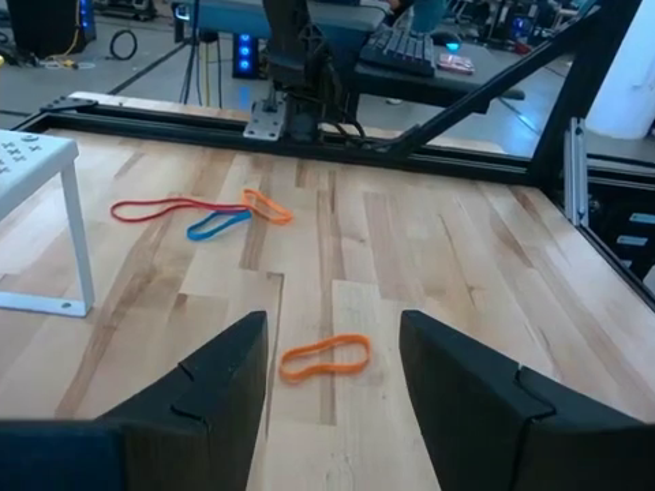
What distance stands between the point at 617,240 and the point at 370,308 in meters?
0.539

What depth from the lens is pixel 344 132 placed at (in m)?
0.677

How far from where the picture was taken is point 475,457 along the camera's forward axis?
0.073 metres

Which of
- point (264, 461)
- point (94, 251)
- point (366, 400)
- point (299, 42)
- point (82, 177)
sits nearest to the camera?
point (264, 461)

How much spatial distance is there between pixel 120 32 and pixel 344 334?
5348mm

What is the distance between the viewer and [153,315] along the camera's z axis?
33.8 centimetres

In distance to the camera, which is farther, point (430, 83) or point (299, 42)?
point (430, 83)

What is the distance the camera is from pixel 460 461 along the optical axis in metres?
0.078

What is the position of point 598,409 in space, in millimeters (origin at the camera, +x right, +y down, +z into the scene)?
(38, 23, 64)

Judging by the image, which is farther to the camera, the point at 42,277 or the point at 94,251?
the point at 94,251

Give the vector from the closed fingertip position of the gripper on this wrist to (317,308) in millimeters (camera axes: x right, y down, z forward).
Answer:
(-12, 34, 266)

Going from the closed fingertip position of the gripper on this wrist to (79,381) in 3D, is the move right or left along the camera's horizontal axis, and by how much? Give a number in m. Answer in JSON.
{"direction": "left", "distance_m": 0.166}

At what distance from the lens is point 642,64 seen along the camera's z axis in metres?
3.602

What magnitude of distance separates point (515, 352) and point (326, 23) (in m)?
0.795

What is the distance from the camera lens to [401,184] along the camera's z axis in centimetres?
61.3

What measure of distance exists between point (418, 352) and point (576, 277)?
1.500ft

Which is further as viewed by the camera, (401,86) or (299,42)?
(401,86)

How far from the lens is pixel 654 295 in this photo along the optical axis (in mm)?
471

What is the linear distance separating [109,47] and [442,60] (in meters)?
4.324

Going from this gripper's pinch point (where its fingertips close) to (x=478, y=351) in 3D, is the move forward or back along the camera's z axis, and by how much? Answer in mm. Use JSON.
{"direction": "back", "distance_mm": 26}

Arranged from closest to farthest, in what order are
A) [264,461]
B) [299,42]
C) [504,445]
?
1. [504,445]
2. [264,461]
3. [299,42]

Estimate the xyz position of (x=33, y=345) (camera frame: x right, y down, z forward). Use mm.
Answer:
(-207, 71, 294)

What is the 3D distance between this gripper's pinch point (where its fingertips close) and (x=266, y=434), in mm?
193

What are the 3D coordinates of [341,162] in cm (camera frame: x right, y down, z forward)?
(1.9, -12.0, 64.7)

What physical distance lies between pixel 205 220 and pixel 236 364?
0.407 m

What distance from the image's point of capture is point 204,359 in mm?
75

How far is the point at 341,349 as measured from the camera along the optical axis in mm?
341
